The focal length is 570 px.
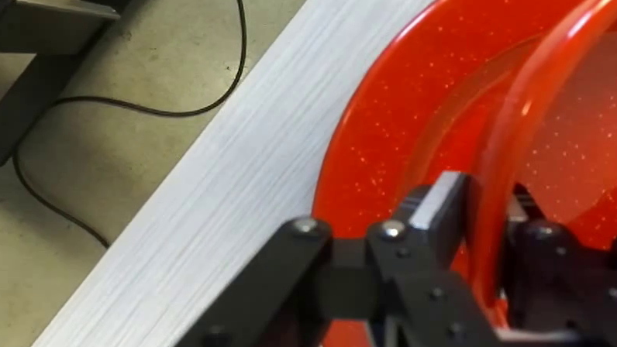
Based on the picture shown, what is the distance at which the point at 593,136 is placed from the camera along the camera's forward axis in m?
0.21

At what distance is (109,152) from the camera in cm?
118.4

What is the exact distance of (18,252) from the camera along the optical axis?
1.24m

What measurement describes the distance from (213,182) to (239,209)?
0.02m

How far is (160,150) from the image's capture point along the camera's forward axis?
1.19m

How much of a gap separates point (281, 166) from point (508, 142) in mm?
130

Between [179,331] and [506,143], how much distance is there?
0.606 feet

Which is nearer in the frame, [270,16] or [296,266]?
[296,266]

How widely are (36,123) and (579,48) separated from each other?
1.16m

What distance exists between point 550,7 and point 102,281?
8.78 inches

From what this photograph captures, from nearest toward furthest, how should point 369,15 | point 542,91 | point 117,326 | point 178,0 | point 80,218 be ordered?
point 542,91
point 369,15
point 117,326
point 178,0
point 80,218

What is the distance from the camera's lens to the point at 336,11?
0.24 meters

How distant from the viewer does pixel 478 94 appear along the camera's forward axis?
0.769ft

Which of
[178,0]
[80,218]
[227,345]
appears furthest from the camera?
[80,218]

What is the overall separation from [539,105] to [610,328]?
6.1cm

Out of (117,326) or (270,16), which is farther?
(270,16)

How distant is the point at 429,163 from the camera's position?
24.3 centimetres

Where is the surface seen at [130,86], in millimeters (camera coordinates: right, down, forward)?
(-352, -175, 1157)

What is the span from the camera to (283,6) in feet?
3.76

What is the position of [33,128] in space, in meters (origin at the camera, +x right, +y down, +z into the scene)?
(-0.546, -0.091, 1.181)

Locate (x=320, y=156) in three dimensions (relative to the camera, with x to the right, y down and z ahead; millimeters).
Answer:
(6, -8, 252)

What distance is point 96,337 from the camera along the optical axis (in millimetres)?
266

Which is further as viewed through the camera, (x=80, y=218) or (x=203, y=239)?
(x=80, y=218)
